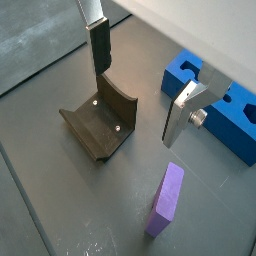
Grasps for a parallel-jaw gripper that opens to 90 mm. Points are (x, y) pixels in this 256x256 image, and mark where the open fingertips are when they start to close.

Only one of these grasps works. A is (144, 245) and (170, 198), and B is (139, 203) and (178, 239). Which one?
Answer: B

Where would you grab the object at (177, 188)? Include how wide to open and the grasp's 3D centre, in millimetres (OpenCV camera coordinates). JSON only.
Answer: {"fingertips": [[150, 190], [180, 209]], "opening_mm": 43, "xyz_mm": [54, 73, 211]}

